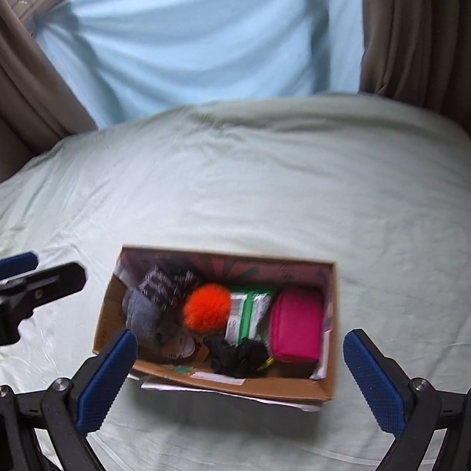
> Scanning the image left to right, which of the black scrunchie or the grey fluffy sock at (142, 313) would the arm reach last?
The black scrunchie
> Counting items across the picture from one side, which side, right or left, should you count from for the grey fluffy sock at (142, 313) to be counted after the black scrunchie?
Right
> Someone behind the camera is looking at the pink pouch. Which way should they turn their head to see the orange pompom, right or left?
Left
